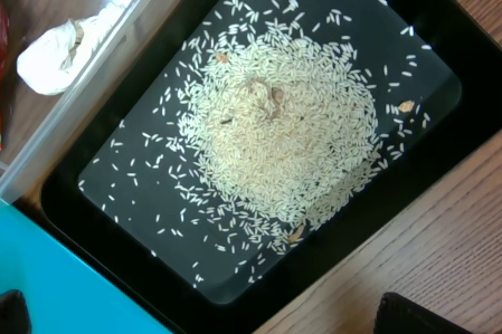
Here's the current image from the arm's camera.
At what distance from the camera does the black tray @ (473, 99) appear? about 0.237 m
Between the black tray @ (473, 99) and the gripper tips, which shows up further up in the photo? the black tray @ (473, 99)
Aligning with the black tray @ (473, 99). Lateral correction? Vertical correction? right by 0.179 m and up by 0.020 m
